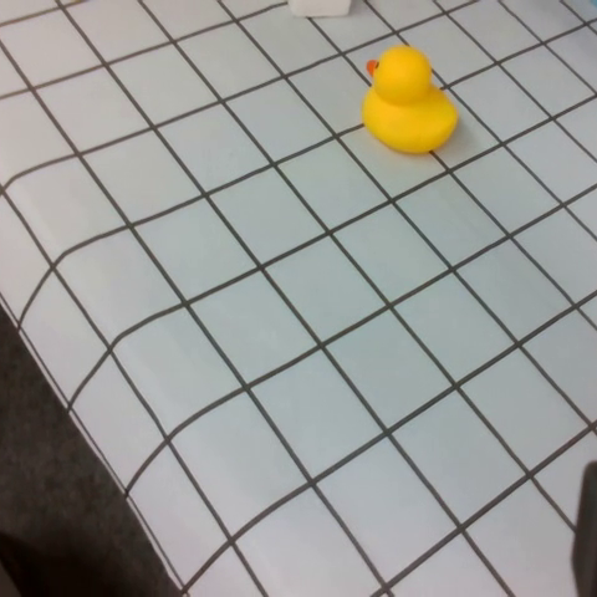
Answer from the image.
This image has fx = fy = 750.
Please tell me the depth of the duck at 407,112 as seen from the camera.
Around 38 cm.
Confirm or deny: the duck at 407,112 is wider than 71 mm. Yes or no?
No
